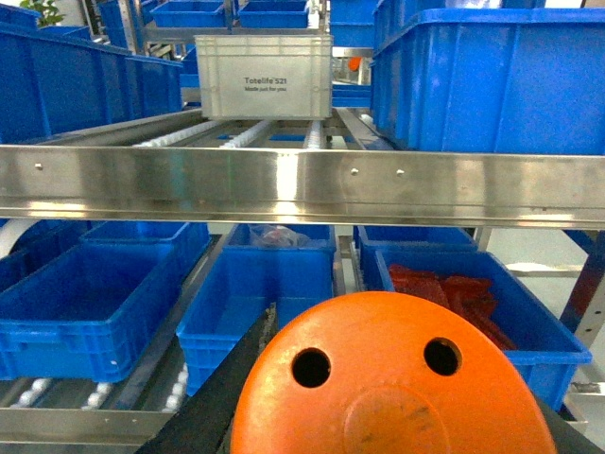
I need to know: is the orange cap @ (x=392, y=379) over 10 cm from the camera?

Nope

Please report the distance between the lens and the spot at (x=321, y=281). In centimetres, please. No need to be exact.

117 cm.

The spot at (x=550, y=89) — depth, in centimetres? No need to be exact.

45 cm.

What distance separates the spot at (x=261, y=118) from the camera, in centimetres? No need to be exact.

Close to 111 cm.

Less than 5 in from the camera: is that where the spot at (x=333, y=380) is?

Yep

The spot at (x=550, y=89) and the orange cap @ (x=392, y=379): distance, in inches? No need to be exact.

About 20 in apart.

